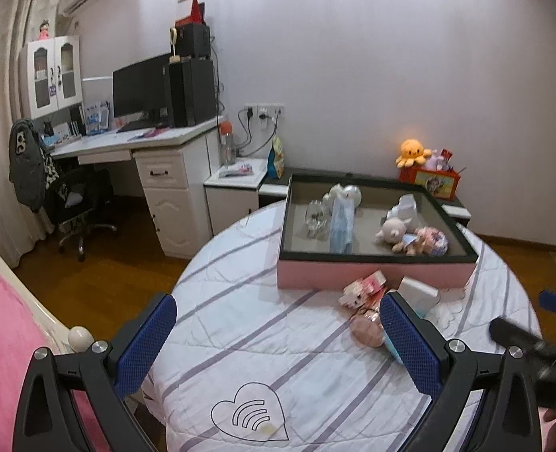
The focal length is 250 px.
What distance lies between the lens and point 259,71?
1.230m

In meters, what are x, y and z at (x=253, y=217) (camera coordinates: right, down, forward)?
(-0.045, -0.016, 0.448)

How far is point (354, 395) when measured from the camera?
183mm

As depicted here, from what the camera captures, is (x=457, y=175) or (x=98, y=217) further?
(x=98, y=217)

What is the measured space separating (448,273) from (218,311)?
0.303 m

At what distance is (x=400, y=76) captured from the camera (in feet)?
3.534

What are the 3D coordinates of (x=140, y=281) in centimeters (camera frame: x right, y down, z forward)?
(-78.6, 32.0, 122.4)

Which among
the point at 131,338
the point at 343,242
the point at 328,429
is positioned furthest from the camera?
the point at 343,242

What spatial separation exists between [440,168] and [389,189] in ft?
3.456

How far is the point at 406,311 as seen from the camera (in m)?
0.087

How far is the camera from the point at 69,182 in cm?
118.4

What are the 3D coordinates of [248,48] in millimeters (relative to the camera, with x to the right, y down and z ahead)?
(-171, -1034, 1154)

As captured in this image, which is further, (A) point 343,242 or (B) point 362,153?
(B) point 362,153

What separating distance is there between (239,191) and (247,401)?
1.129 metres

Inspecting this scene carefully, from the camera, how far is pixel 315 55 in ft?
3.680

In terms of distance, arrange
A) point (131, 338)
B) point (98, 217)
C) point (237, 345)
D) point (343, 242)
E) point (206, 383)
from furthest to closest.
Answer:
point (98, 217) → point (343, 242) → point (237, 345) → point (206, 383) → point (131, 338)

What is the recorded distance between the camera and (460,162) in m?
1.240

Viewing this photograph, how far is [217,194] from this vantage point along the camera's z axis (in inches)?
50.38

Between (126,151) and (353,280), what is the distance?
1.241m

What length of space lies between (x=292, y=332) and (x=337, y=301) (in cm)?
7.2

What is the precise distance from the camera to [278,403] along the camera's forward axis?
18.0 centimetres

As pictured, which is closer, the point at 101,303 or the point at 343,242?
the point at 343,242

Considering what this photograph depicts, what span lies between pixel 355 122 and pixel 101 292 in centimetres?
178.7
